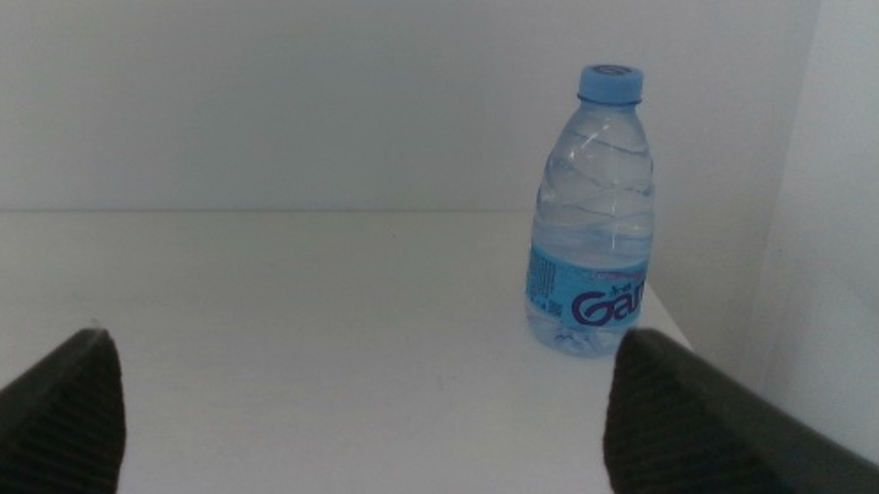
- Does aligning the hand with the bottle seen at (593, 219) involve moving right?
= yep
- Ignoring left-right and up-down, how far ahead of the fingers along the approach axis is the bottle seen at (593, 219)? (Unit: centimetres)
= 30.3
